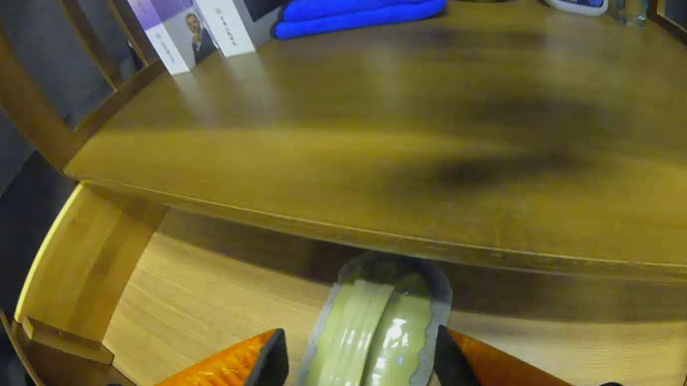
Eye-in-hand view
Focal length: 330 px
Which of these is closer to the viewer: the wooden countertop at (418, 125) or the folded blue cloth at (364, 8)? The wooden countertop.
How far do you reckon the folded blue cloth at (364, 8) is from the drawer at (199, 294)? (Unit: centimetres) 27.6 cm.
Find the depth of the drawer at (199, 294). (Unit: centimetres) 22.2 cm.
